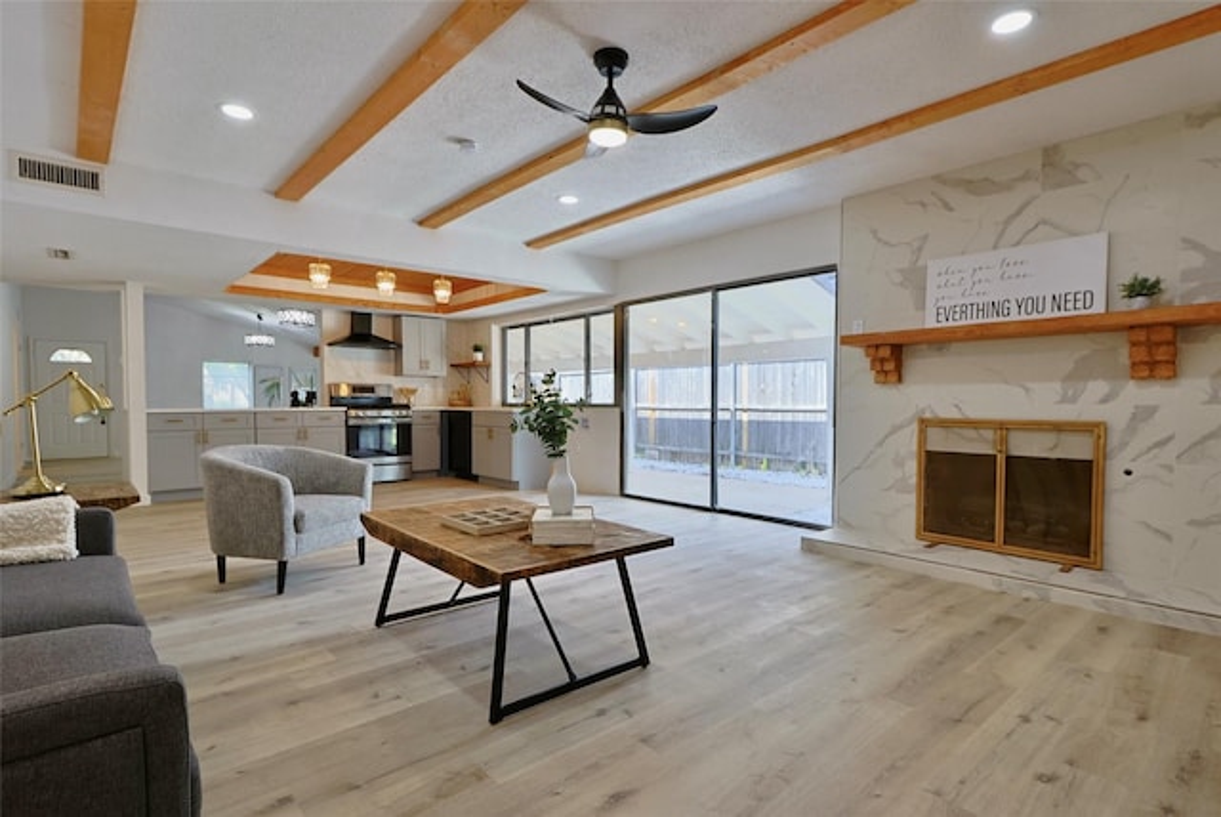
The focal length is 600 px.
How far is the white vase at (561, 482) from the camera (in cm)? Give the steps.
Opposite edges: (561, 455), (561, 515)
Actual size ~ 24.3 cm
Size in pixels = 515 - 455 = 60 px
Depth = focal length * actual size / size in pixels = 600 * 24.3 / 60 = 243.0 cm
